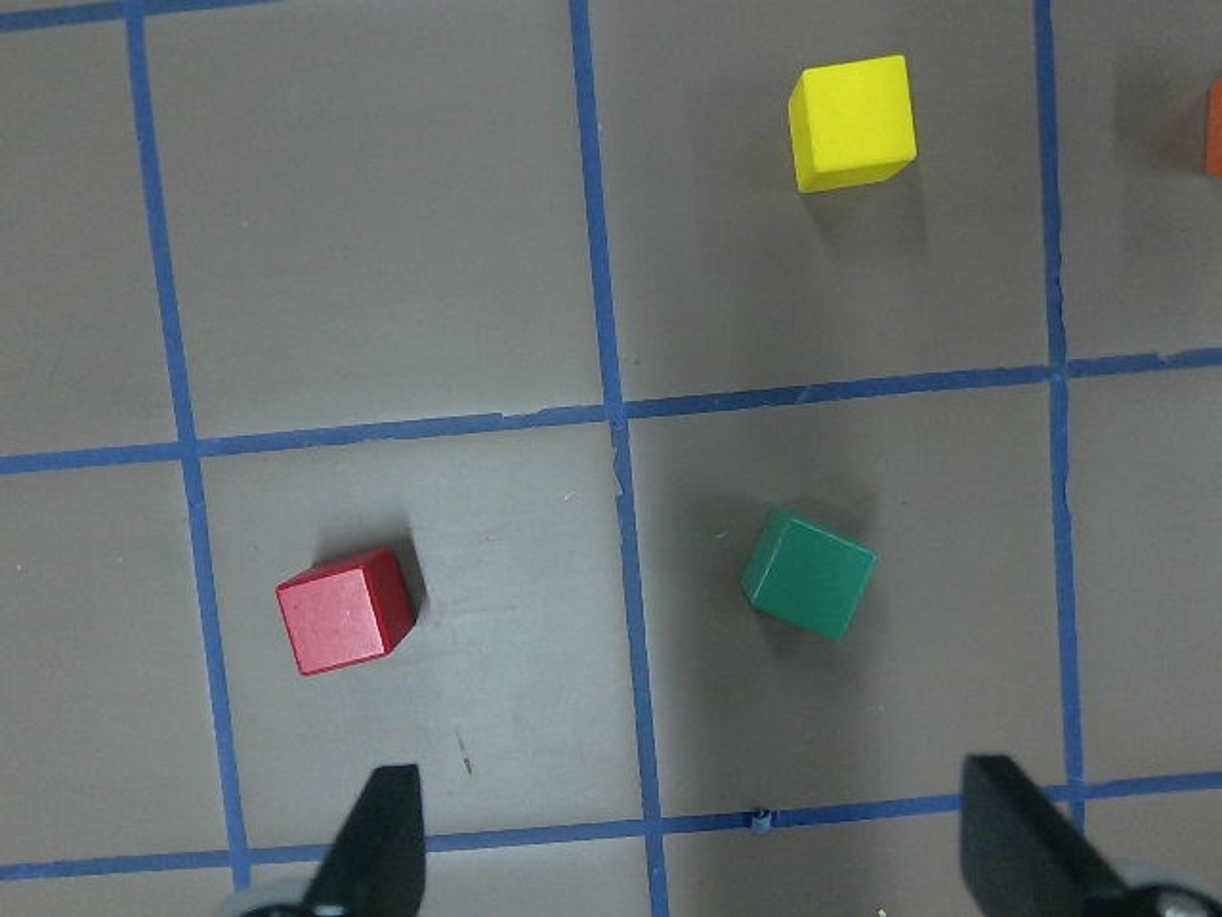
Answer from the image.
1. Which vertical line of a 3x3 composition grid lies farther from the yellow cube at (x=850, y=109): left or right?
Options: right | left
left
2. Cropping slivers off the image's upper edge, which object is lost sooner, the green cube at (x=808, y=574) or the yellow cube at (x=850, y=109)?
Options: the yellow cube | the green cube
the yellow cube
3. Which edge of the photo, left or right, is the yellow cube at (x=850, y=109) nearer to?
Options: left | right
right
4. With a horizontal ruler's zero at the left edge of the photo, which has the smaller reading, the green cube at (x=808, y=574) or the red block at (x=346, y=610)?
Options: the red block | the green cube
the red block
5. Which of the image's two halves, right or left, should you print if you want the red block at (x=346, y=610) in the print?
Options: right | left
left
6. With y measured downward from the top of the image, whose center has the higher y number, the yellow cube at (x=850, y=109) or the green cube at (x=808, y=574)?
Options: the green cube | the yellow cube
the green cube
